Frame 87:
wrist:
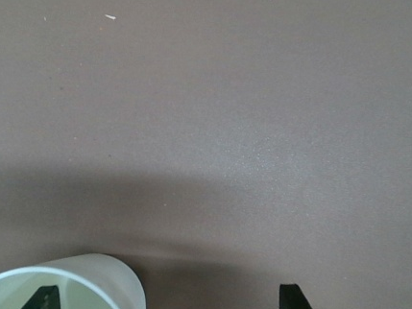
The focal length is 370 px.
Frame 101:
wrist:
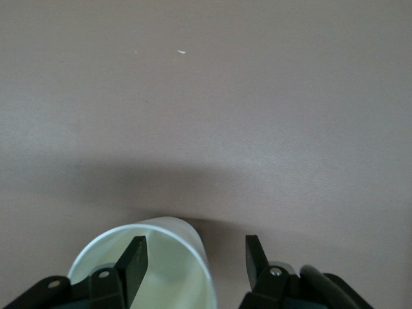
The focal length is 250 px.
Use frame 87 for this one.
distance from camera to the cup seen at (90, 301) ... 8.0 inches
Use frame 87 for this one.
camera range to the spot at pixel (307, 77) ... 8.6 inches
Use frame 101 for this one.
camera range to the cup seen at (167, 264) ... 7.8 inches
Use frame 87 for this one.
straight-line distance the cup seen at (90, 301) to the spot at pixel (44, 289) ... 2.8 inches
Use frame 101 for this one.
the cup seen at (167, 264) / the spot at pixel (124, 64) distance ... 6.7 inches
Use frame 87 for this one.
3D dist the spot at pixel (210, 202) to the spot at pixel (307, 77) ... 3.6 inches
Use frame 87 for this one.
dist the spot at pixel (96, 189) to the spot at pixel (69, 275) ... 3.3 inches
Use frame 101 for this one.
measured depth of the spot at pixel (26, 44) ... 8.3 inches
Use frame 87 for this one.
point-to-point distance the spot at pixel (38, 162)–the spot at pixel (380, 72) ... 8.1 inches
